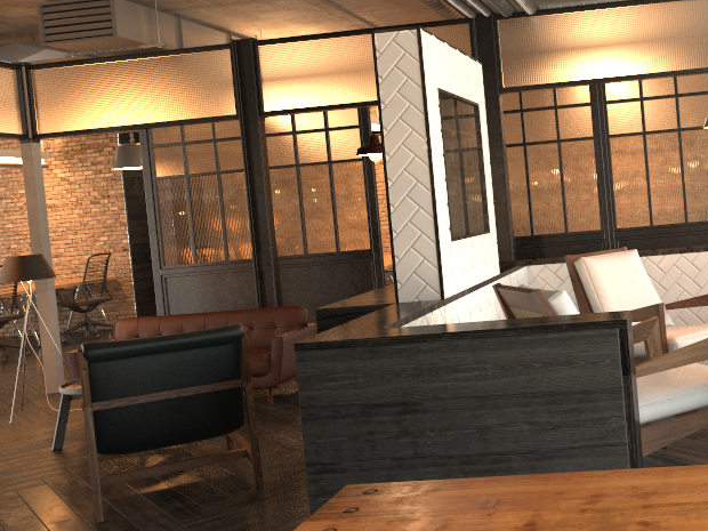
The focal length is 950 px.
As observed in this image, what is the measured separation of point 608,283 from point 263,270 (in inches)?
135

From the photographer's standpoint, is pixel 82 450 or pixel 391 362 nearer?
pixel 391 362

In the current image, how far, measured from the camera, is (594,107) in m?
8.13

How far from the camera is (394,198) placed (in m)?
4.57

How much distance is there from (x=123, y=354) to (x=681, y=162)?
5.16 meters

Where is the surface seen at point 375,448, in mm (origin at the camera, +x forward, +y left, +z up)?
(3446, -87, -640)

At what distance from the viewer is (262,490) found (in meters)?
4.77

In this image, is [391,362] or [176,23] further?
[176,23]

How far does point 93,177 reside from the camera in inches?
557

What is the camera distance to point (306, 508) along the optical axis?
4.37 meters

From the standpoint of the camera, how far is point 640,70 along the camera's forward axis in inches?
275

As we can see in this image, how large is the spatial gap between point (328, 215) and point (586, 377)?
19.8 ft

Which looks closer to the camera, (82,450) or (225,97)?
(82,450)

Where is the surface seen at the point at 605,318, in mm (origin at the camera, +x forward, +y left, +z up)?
(3197, -860, -185)

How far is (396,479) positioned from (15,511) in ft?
7.89

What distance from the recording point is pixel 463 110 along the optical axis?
5.20 m

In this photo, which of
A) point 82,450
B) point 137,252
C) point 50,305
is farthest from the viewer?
point 137,252

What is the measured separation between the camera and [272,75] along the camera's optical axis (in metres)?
8.01

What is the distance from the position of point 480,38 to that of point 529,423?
477 cm

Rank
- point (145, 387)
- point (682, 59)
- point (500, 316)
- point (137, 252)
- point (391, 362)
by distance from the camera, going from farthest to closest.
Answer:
point (137, 252) → point (682, 59) → point (500, 316) → point (145, 387) → point (391, 362)

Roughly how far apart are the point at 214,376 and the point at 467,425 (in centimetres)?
185

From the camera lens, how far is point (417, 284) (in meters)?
4.57

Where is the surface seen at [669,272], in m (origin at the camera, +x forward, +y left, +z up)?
(6.32, -2.16, -0.06)
